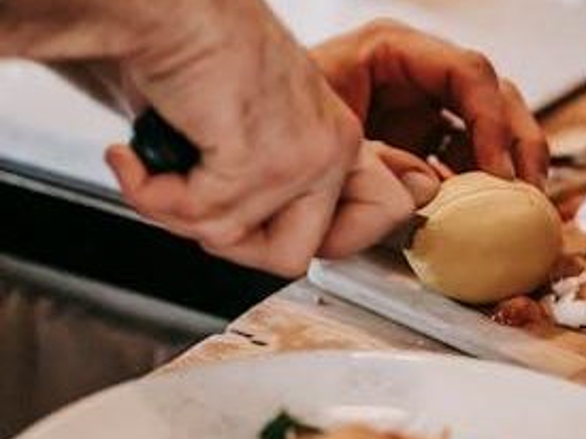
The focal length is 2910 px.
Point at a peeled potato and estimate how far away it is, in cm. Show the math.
Location: (486, 239)
Edge pixels: (405, 254), (559, 224)
Size in pixels = sqrt((559 - 405)**2 + (254 - 224)**2) = 157 px
Actual size ~ 6.7 cm
Distance = focal length * actual size / size in pixels = 2910 * 6.7 / 157 = 124.2 cm
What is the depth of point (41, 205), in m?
1.466
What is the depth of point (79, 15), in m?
1.081
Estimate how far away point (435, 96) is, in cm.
135.7
